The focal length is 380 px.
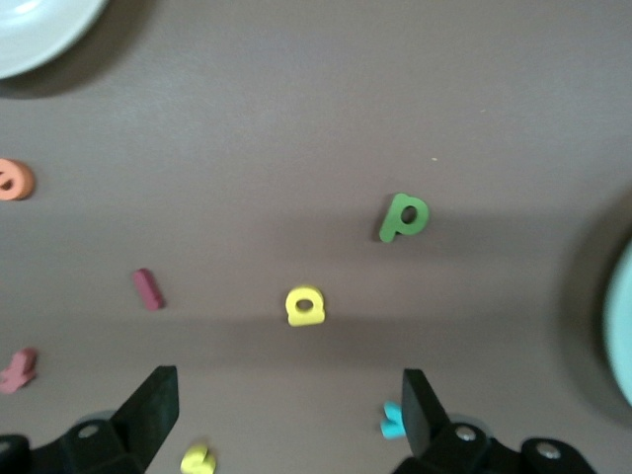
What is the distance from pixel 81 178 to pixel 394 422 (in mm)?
266

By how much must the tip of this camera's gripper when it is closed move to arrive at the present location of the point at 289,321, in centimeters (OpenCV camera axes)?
(-0.8, -0.5, 8.8)

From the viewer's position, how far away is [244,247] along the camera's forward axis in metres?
0.248

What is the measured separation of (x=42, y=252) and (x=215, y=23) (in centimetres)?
18.4

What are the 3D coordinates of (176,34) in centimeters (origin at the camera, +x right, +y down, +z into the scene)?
(-8.4, -12.1, 22.4)

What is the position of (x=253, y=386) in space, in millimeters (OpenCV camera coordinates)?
(-46, 104, 268)

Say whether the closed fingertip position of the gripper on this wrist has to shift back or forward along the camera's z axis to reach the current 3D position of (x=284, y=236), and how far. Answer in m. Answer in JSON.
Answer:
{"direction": "forward", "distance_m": 0.083}

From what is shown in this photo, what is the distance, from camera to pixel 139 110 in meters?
0.232

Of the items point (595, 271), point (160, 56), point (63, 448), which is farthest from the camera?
point (595, 271)

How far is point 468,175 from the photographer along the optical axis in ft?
0.783

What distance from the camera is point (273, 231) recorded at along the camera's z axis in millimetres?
246

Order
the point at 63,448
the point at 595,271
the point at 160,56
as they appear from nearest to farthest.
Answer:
1. the point at 63,448
2. the point at 160,56
3. the point at 595,271

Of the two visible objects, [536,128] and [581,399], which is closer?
[536,128]

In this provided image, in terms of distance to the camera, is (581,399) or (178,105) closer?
(178,105)

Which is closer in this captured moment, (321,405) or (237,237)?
(237,237)

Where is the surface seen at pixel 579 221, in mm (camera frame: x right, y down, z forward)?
(168, -11, 244)

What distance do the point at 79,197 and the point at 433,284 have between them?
0.774ft

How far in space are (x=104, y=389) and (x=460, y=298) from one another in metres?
0.257

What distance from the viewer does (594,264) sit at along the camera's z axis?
24.8 cm

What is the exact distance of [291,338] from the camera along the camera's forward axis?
0.855ft

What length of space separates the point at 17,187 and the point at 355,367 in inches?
9.67

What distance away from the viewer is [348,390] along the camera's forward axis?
268mm

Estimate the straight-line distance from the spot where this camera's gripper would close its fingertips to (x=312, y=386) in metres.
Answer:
0.113

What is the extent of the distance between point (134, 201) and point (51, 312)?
0.099 meters

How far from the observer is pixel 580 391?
266mm

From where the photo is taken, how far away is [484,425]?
272 millimetres

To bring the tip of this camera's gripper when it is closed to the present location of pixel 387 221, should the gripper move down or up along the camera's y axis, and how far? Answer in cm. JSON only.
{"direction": "up", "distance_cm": 7.0}
